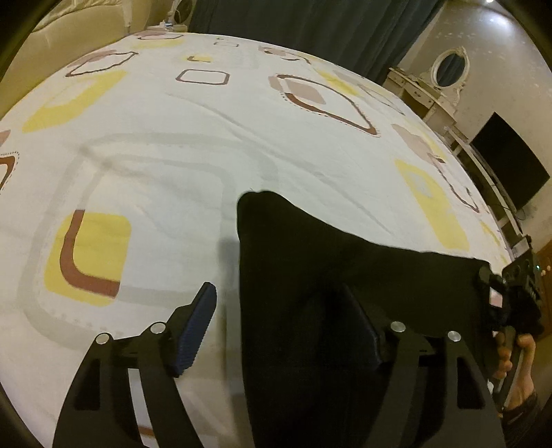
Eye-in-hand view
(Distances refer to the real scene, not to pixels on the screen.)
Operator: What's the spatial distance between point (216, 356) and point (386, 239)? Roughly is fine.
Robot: Around 8 inches.
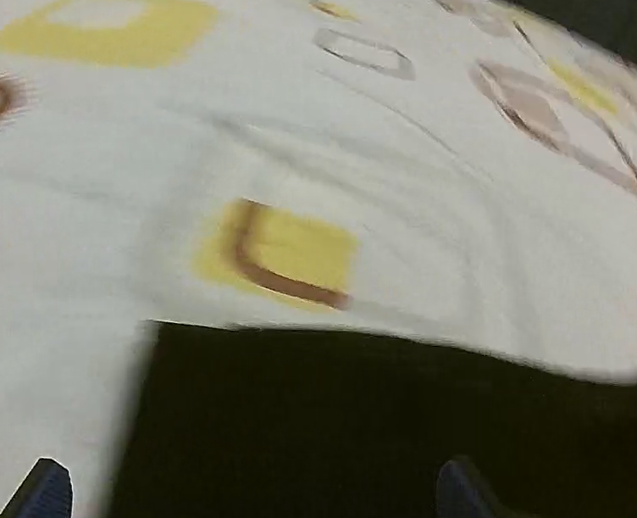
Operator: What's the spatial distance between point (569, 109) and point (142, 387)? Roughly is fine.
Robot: Around 29 inches.
